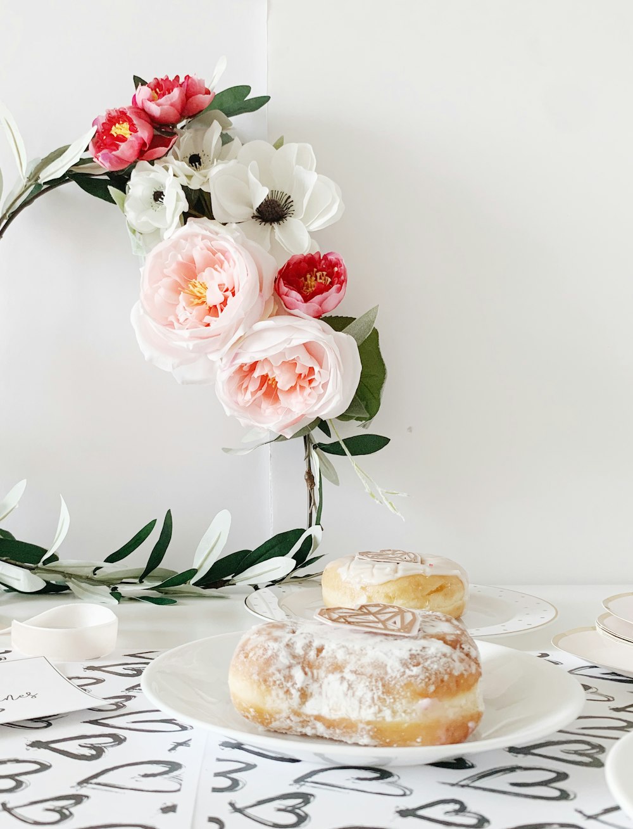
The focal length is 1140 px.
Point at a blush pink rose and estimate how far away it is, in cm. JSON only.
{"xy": [201, 297], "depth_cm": 68.7}
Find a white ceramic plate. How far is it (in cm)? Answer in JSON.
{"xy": [502, 722], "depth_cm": 48.6}
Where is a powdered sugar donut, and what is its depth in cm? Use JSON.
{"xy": [361, 679], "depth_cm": 46.6}
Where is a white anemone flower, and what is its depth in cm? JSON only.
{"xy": [276, 197], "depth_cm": 74.4}
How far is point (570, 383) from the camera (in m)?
0.812
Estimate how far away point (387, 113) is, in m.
0.810
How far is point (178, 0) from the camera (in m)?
0.808
